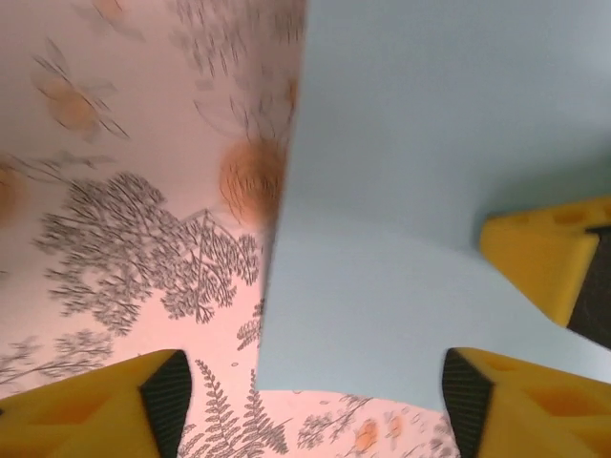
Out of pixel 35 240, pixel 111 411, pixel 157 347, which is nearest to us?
pixel 111 411

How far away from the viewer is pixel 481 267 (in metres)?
0.157

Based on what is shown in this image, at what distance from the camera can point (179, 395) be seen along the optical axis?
89 millimetres

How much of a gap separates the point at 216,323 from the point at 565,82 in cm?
16.5

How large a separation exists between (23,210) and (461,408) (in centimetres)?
14.2

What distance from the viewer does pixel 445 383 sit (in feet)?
0.306

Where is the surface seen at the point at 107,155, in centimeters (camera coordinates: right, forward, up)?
(-7.5, 13.7, 2.8)

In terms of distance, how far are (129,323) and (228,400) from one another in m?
0.058

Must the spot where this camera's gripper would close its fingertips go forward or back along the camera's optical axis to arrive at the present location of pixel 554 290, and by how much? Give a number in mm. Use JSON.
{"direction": "forward", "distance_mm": 23}

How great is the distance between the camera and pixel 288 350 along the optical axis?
0.185 meters

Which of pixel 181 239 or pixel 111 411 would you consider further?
pixel 181 239

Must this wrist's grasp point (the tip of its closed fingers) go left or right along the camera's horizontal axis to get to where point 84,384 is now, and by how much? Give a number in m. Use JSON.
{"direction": "left", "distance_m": 0.046}

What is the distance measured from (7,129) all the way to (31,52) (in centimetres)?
2.7

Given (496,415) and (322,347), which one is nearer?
(496,415)

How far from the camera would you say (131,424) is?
0.066 m

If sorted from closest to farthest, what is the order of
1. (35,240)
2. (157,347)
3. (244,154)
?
(35,240) → (157,347) → (244,154)

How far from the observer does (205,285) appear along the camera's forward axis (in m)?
0.160

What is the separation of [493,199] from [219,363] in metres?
0.134

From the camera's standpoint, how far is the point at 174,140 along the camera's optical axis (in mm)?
152

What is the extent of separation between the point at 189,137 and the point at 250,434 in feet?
0.451

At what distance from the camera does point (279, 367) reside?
182 mm

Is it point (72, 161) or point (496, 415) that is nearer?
point (496, 415)

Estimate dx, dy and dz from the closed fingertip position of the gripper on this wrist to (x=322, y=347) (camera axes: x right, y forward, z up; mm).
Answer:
(5, 98, -27)

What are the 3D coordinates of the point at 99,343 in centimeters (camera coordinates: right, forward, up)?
(-7.6, 13.5, -4.1)

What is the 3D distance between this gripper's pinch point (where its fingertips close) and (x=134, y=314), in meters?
0.084

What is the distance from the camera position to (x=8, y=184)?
11.9 cm

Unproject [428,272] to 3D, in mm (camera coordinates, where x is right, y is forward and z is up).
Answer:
(54, 168, -19)
